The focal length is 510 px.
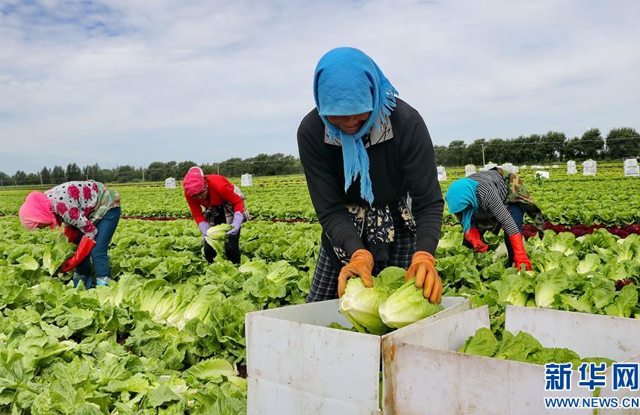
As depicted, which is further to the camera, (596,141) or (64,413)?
(596,141)

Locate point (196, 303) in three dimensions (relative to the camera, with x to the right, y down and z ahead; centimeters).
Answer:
(-112, 88, 469)

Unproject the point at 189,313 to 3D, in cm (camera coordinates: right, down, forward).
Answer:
(-118, 96, 465)

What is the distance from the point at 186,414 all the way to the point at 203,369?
43 cm

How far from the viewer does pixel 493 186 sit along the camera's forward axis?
5.50m

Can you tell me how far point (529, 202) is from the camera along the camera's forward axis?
19.7ft

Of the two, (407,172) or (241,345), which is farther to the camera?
(241,345)

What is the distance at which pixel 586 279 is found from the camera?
15.5 feet

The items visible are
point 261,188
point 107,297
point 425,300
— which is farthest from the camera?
point 261,188

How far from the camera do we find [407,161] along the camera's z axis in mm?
2709

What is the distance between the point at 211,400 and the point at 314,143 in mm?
1544

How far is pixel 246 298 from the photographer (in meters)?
4.98

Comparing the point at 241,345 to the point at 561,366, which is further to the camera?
the point at 241,345

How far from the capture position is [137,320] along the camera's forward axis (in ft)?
14.4

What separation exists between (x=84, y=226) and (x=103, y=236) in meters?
0.39

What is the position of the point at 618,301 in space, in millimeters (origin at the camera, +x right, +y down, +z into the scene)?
(2290, 724, 3901)

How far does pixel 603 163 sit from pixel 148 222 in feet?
116

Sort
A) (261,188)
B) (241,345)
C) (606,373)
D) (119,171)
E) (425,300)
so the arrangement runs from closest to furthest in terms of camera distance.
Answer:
(606,373) → (425,300) → (241,345) → (261,188) → (119,171)

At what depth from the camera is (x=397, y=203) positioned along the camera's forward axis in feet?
9.69

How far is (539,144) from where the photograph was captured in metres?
45.8

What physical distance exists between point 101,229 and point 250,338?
473 centimetres

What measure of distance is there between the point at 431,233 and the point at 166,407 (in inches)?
74.3

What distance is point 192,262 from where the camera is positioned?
24.0 ft
